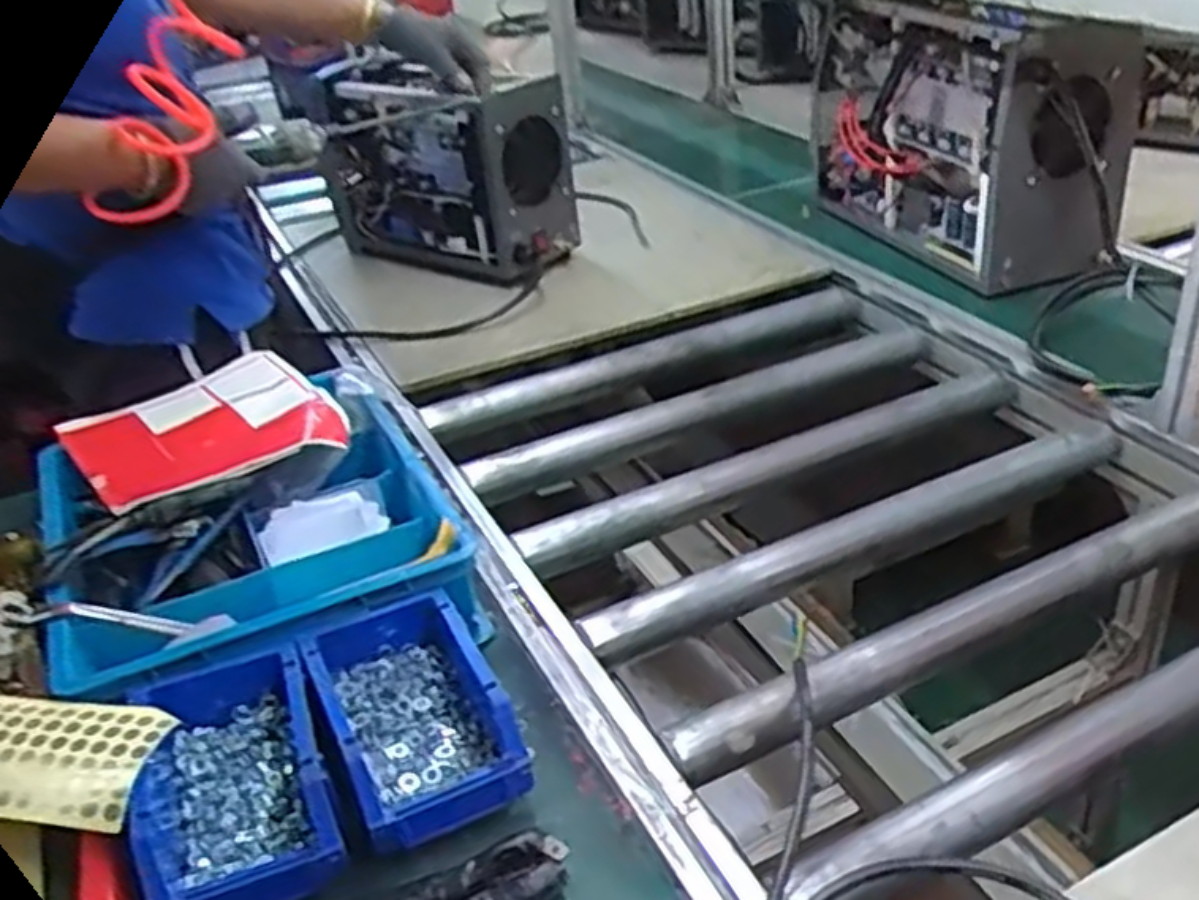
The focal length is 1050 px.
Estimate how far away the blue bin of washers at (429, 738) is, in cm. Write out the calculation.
Edges: (380, 607), (463, 827)
Actual span ≈ 15.1 cm
Span in the image = √((463 - 380)² + (827 - 607)²) = 235 px
Depth = focal length · actual span / span in the image = 1050 · 15.1 / 235 = 67.5 cm
